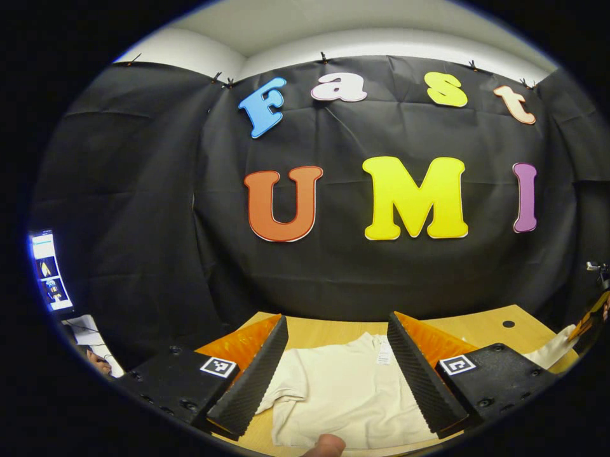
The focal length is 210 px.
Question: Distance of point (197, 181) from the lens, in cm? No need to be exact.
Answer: 82

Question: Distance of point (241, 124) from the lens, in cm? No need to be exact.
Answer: 80

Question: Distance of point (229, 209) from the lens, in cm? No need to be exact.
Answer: 79

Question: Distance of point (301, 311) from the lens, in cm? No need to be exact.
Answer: 74

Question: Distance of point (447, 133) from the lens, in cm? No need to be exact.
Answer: 50

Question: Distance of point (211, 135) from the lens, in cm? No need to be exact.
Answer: 81

